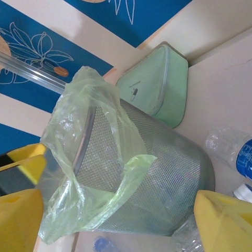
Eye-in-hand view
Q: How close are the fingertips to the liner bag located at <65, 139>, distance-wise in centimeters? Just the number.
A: 15.4
